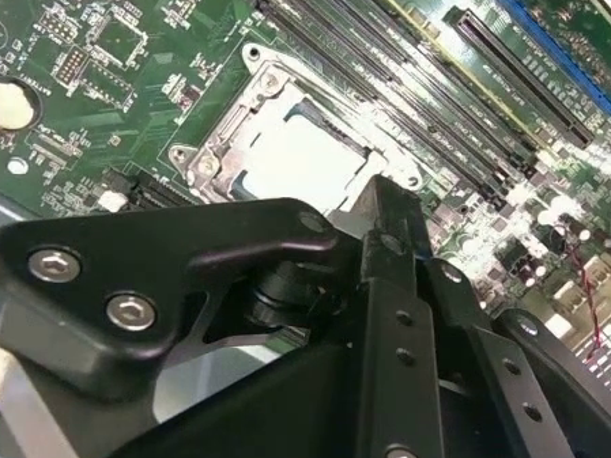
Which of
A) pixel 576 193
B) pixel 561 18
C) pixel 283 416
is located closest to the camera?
pixel 283 416

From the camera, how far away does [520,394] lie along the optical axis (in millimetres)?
83

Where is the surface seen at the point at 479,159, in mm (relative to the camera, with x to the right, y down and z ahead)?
(85, -34, 257)

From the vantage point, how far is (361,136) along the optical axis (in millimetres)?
248

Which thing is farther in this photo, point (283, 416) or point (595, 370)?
point (595, 370)

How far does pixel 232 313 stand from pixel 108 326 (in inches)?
1.60

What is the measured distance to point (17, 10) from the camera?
0.22 m

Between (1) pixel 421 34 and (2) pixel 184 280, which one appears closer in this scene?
(2) pixel 184 280

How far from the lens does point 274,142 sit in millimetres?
244

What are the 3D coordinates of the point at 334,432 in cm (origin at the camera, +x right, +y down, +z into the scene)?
(0.4, 2.7, 7.2)

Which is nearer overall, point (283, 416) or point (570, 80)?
point (283, 416)

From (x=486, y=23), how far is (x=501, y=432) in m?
0.20

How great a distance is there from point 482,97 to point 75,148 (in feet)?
0.61

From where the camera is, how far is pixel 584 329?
0.27m

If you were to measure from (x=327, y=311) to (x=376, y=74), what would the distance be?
15.4 cm

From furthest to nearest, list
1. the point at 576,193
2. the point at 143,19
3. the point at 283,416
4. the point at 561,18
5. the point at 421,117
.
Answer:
the point at 576,193, the point at 421,117, the point at 143,19, the point at 561,18, the point at 283,416

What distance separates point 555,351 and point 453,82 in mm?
164

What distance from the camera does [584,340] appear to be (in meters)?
0.27

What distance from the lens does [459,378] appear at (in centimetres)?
9.4

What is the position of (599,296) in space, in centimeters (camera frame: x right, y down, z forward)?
(15.6, 3.6, 27.2)

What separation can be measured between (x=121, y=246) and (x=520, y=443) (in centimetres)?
6.5

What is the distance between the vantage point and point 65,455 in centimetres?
6.6

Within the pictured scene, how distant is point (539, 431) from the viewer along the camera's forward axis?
0.08 meters
